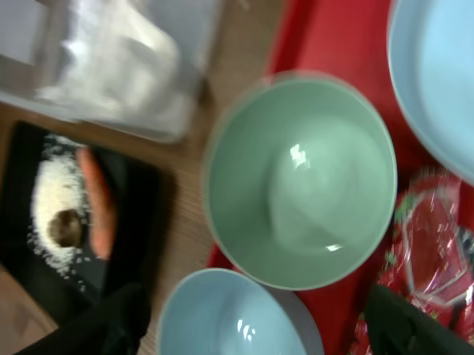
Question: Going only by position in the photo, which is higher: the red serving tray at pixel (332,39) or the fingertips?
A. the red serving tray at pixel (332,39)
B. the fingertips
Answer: A.

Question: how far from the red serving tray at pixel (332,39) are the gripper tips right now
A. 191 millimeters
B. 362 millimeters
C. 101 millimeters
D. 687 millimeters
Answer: A.

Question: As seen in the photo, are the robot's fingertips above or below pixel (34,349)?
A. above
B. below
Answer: A.

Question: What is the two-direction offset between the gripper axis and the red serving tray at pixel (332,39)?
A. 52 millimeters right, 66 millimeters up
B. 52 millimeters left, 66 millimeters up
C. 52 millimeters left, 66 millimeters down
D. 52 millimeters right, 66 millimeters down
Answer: A.

